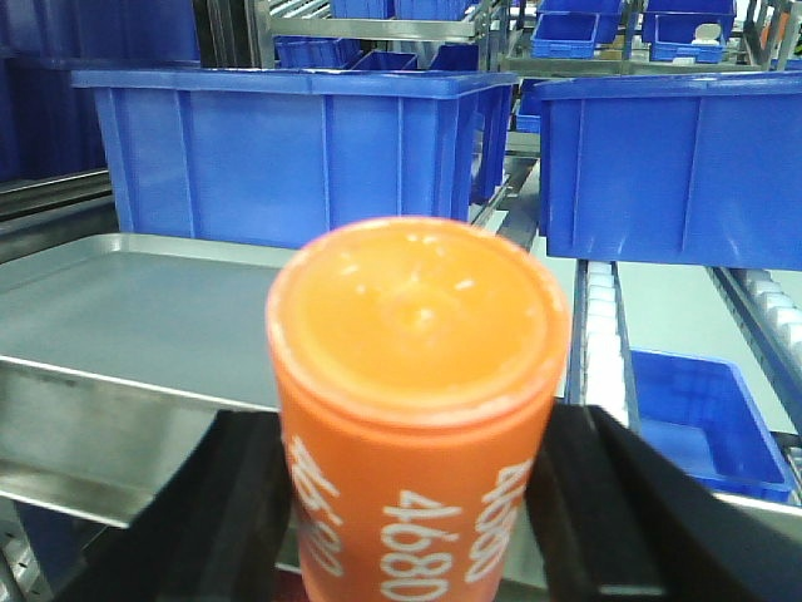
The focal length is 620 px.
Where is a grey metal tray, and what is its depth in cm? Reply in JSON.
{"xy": [127, 302], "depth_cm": 47.1}
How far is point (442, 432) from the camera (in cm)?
7.8
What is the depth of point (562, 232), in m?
0.642
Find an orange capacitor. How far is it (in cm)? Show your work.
Position in the image: (420, 326)
Opposite edges: (281, 409), (552, 409)
Apparent size = 552 - 281 = 271 px
Physical size ≈ 3.9 cm
Distance from the camera = focal length · physical size / apparent size = 620 · 3.9 / 271 = 8.9 cm
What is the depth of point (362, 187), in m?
0.536
